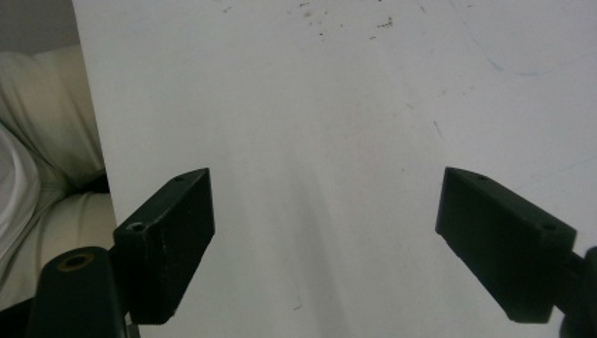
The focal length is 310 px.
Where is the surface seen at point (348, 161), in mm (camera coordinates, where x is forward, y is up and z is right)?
(215, 5, 35)

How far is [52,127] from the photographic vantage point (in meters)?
0.347

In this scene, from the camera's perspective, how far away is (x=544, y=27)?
0.242 metres

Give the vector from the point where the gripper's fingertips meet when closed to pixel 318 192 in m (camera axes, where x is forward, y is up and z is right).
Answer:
(0.097, -0.010, 0.005)

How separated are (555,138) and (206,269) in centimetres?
25.9

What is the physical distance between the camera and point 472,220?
3.43 inches

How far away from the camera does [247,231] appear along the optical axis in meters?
0.204

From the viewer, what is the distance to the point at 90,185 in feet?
1.339

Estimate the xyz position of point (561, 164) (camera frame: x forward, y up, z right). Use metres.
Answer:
(0.212, 0.003, 0.184)

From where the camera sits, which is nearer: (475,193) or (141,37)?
(475,193)

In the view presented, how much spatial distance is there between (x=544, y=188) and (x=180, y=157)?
253mm

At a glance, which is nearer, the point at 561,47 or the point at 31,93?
the point at 561,47

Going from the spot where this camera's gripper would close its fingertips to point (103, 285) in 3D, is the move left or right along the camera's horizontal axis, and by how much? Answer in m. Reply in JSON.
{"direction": "left", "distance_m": 0.046}

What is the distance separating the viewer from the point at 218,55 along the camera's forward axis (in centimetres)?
23.9

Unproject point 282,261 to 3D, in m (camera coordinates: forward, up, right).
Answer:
(0.198, -0.060, -0.010)

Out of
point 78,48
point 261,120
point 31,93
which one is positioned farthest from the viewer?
point 78,48

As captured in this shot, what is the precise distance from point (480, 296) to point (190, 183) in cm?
19.4

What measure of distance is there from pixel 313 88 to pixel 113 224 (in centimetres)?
25.7

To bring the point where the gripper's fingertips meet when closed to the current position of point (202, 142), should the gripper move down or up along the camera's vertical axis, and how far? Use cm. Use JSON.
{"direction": "up", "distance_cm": 2.5}

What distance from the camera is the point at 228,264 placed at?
0.198 metres

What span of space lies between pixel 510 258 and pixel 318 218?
13.6cm

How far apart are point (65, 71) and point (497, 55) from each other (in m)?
0.442

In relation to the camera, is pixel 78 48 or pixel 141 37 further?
pixel 78 48

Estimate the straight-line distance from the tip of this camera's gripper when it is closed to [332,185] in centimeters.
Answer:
10.0

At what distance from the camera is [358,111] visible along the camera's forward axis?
0.737 ft

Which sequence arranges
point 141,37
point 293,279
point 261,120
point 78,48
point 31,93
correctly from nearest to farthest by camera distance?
point 293,279, point 261,120, point 141,37, point 31,93, point 78,48

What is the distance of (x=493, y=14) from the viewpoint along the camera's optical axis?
9.67 inches
